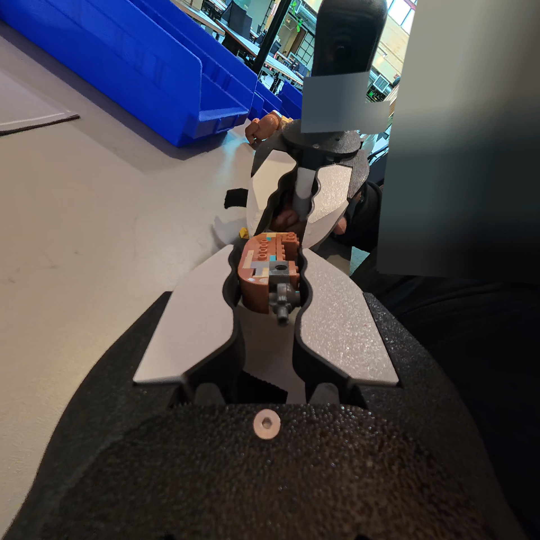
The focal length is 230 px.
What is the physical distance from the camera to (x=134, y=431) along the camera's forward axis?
4.8cm

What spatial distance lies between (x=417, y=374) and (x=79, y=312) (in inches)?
6.63

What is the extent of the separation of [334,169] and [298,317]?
0.152m

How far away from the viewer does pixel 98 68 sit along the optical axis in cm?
26.6

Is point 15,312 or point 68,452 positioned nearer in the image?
point 68,452

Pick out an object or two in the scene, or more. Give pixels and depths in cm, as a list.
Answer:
- tabletop (87, 233): 16.5 cm

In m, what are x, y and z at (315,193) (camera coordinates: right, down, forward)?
(0.038, -0.063, 0.188)

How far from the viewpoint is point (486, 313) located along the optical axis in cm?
15.4

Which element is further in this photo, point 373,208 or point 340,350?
point 373,208

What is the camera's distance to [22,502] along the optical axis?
86mm

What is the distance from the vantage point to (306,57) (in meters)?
4.917

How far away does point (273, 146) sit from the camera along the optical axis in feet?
0.661

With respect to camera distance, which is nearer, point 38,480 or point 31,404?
point 38,480

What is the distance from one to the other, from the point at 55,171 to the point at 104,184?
0.031 m

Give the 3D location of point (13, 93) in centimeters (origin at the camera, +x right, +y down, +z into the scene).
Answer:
(-23.1, -15.9, 20.4)

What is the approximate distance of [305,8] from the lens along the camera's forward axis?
4.769 metres

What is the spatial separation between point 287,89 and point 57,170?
0.852m

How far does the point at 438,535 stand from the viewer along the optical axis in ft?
0.119
